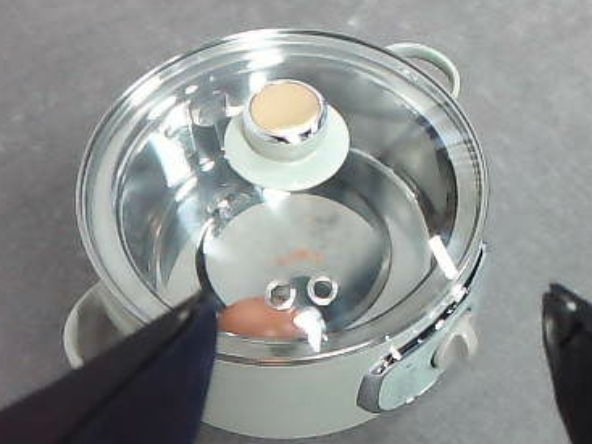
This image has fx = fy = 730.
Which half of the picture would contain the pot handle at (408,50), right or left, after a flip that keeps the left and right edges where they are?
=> right
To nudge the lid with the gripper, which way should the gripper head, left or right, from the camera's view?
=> left
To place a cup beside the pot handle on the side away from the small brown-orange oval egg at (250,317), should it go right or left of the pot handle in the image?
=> right
